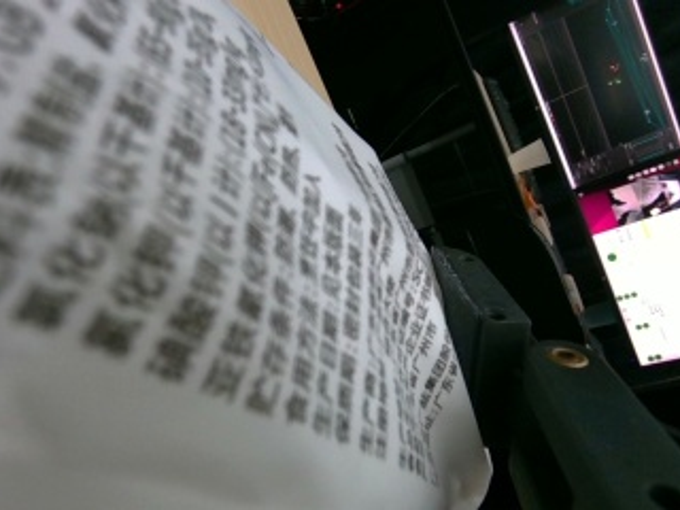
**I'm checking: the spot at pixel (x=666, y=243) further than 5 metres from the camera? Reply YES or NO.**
NO

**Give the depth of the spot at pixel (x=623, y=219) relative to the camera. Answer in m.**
2.39 metres

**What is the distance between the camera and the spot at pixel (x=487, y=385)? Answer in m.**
0.09 metres

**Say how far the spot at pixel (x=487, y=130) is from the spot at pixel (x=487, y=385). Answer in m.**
1.56 metres

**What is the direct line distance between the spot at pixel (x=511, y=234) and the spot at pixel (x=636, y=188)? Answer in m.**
1.65 metres

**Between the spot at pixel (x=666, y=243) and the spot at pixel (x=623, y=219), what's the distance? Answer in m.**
0.23 metres

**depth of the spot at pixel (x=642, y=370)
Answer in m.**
2.40 metres

